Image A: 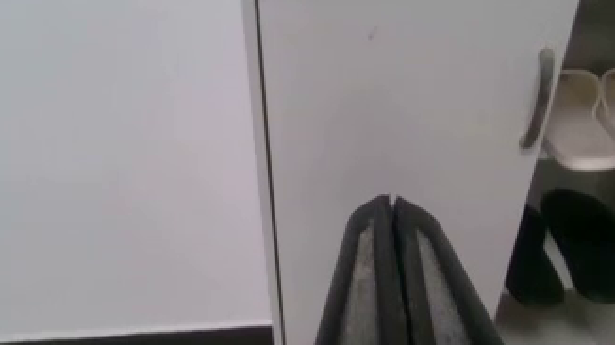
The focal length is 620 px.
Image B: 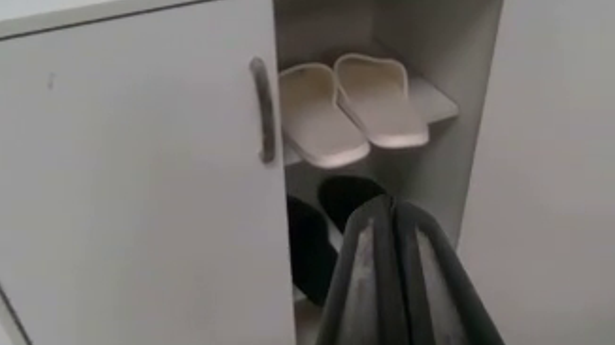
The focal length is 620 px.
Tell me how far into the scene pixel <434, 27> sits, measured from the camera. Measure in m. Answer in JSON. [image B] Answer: {"answer_m": 0.713}
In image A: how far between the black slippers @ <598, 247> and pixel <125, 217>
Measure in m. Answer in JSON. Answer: {"answer_m": 0.682}
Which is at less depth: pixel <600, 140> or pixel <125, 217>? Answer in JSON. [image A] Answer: {"answer": "pixel <600, 140>"}
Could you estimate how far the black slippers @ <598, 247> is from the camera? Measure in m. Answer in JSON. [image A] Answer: {"answer_m": 0.818}
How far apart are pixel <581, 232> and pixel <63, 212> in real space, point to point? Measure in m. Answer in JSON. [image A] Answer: {"answer_m": 0.747}
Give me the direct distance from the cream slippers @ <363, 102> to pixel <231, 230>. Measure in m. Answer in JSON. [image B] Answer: {"answer_m": 0.222}
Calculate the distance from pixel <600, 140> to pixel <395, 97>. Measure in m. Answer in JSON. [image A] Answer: {"answer_m": 0.271}
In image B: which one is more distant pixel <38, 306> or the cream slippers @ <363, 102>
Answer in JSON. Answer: {"answer": "cream slippers @ <363, 102>"}
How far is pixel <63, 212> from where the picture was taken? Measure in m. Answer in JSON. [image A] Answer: {"answer_m": 0.925}
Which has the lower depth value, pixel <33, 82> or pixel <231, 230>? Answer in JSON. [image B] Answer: {"answer": "pixel <33, 82>"}
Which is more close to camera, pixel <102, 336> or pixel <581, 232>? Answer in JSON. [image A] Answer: {"answer": "pixel <581, 232>"}
